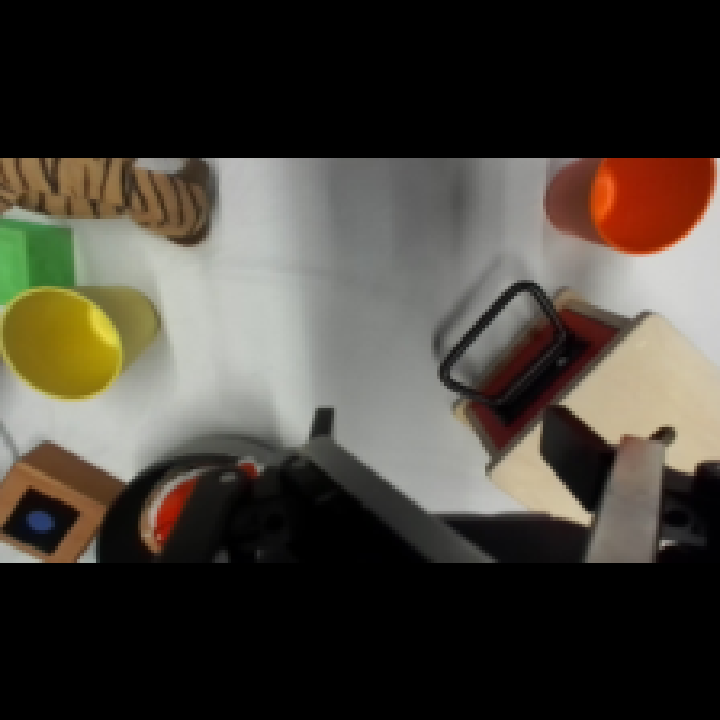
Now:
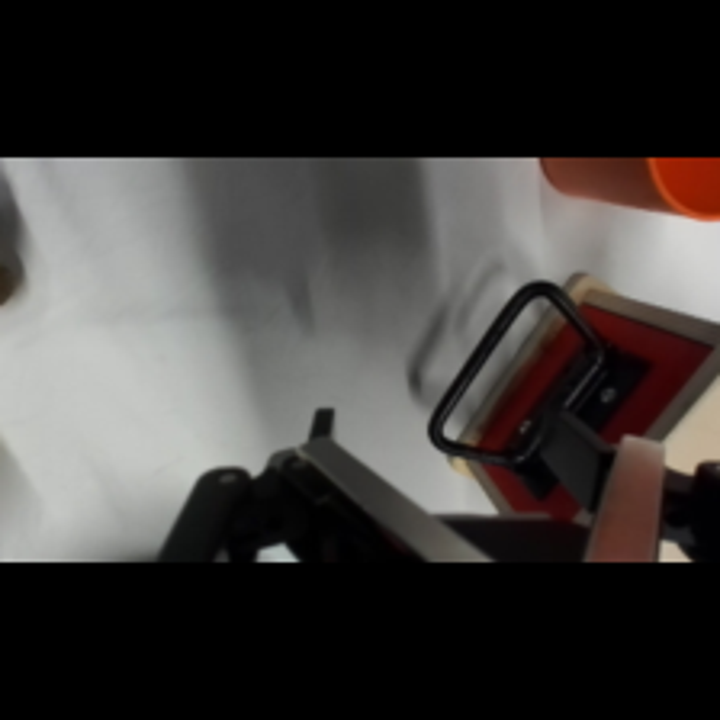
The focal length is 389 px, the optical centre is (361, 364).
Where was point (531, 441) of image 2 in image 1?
[508, 390]
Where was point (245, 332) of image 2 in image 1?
[330, 289]
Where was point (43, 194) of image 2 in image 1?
[234, 184]
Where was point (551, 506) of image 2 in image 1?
[513, 430]
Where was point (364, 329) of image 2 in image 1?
[408, 301]
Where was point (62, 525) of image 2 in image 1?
[186, 398]
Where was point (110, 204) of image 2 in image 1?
[269, 195]
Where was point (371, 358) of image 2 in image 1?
[409, 322]
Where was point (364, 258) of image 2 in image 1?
[416, 253]
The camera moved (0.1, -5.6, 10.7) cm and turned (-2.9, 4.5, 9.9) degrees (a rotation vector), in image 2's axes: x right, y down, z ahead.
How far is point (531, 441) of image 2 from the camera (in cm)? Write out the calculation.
Match in image 1: (508, 390)
Lens distortion: small
With the camera's turn undone = (508, 390) rotated by (2.9, -4.5, -9.9) degrees = (475, 348)
Shift in y = 348 - 441 = -93 px
Pixels from centre = 348 - 364 = -16 px
Depth = (focal length * move down - pixels from centre * move ahead) / shift = (389 * (-5.6) - (-16) * 10.7) / (-93) = (-2178.4 - (-171.2)) / (-93) = -2007.2 / (-93) = 21.6 cm
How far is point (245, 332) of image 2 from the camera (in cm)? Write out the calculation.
Match in image 1: (330, 289)
Lens distortion: small
With the camera's turn undone = (330, 289) rotated by (2.9, -4.5, -9.9) degrees = (284, 277)
Shift in y = 277 - 332 = -55 px
Pixels from centre = 277 - 364 = -87 px
Depth = (focal length * move down - pixels from centre * move ahead) / shift = (389 * (-5.6) - (-87) * 10.7) / (-55) = (-2178.4 - (-930.9)) / (-55) = -1247.5 / (-55) = 22.7 cm
